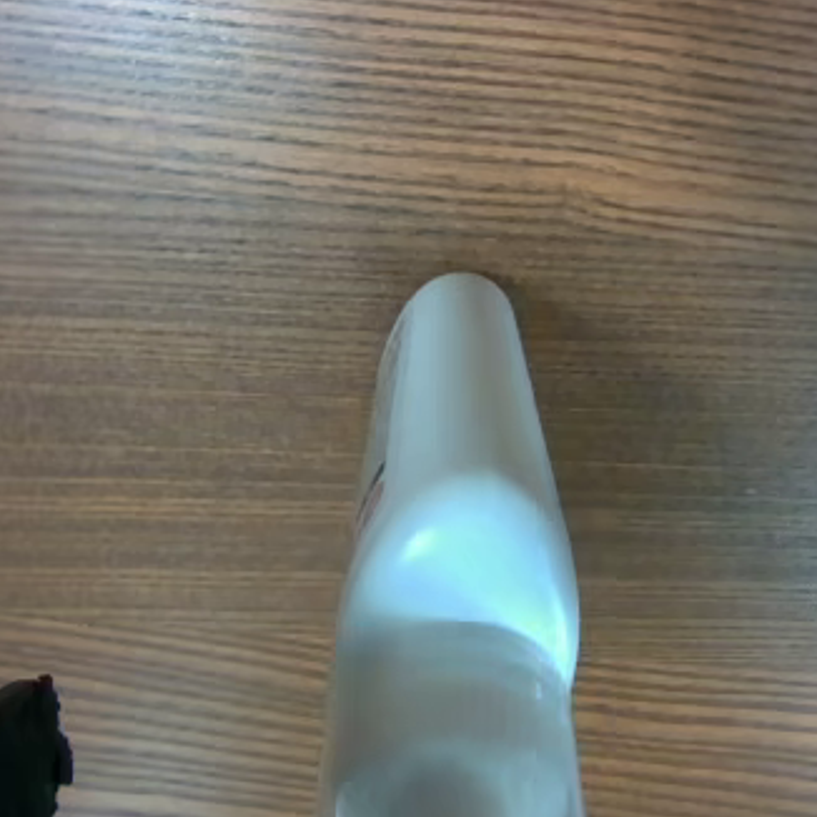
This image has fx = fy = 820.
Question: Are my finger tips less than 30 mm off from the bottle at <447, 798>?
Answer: yep

